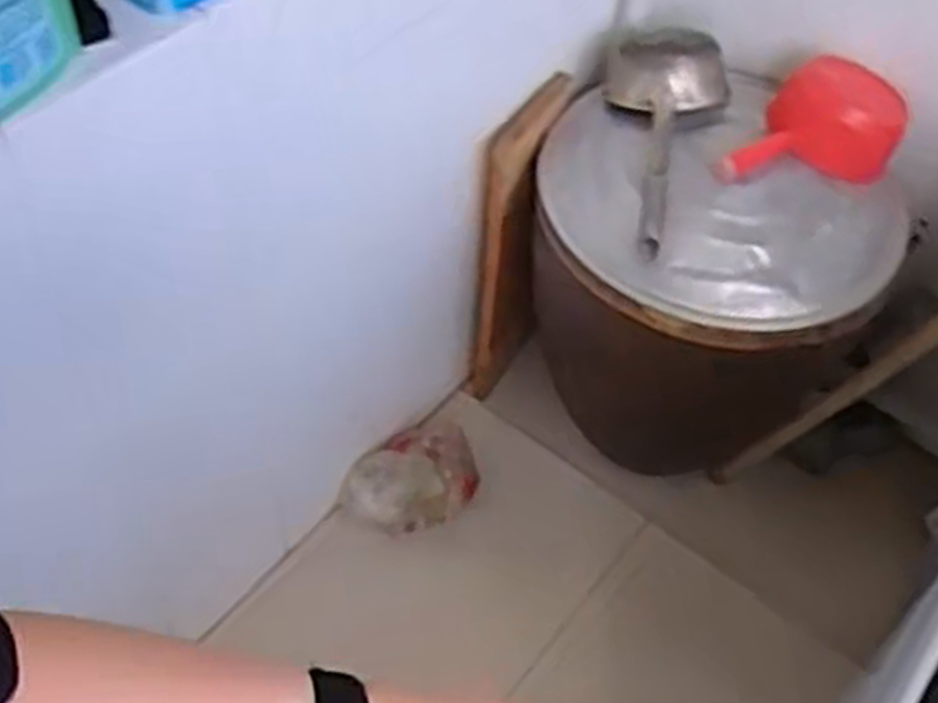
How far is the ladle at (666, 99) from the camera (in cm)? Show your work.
Opposite edges: (609, 50), (659, 253)
Physical size ≈ 27.0 cm
Size in the image = √((659 − 609)² + (253 − 50)²) = 209 px
Focal length ≈ 1120 px
Distance = focal length × physical size ÷ size in the image = 1120 × 27.0 ÷ 209 = 144.7 cm
